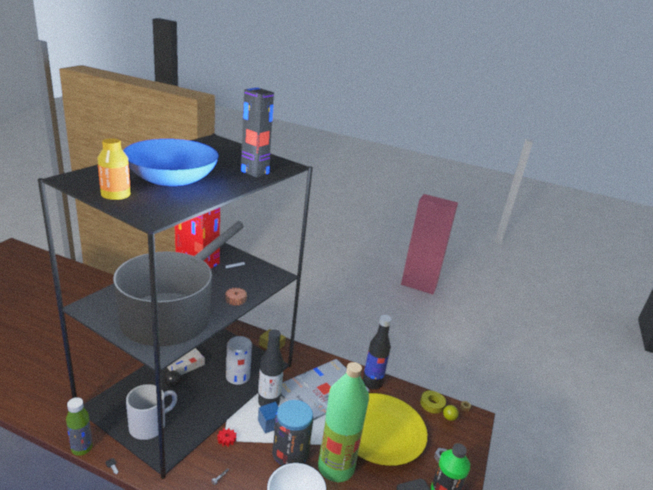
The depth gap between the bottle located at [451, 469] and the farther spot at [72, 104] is one hundred twenty-nine centimetres.
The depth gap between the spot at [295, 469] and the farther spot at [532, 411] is one hundred sixteen centimetres.
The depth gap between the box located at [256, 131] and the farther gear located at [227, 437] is seventeen centimetres.
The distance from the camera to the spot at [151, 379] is one hundred forty-three centimetres.
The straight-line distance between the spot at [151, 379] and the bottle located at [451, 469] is eighty-one centimetres.
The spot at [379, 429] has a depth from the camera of one hundred thirty-seven centimetres.
